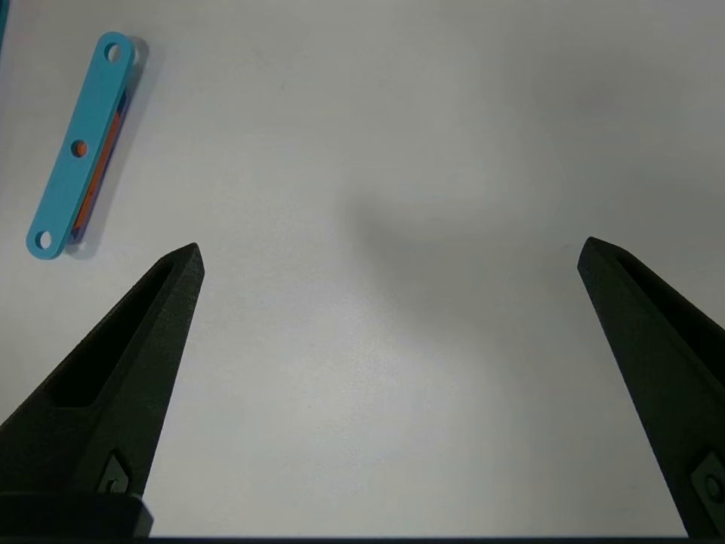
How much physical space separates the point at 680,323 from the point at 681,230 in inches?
5.54

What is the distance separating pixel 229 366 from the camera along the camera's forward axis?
241 millimetres

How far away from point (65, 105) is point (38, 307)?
0.109 meters

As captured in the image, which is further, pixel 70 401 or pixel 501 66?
pixel 501 66

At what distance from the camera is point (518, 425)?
0.719ft

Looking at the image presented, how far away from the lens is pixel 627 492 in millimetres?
212

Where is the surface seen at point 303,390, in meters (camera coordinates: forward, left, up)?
(0.235, 0.028, -0.057)

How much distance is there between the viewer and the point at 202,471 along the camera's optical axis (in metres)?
0.243

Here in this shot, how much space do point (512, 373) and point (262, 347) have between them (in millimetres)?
117

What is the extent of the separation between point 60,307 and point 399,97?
20.6cm

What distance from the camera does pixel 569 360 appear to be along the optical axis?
216mm

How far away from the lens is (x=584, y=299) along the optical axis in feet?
0.706

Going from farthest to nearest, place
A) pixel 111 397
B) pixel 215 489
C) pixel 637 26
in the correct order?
1. pixel 215 489
2. pixel 637 26
3. pixel 111 397

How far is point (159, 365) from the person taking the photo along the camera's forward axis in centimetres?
9.4

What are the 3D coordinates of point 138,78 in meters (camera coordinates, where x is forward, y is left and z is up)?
(0.249, 0.115, 0.099)

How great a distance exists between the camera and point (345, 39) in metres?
0.233

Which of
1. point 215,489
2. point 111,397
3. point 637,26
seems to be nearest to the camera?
point 111,397

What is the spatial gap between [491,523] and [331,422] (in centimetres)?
8.5

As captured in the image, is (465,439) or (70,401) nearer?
(70,401)

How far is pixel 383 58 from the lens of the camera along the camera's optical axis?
230mm

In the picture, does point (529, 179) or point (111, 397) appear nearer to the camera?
point (111, 397)

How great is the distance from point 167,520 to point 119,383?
0.210 m

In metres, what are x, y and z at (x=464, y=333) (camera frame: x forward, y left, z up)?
(0.223, -0.046, -0.028)
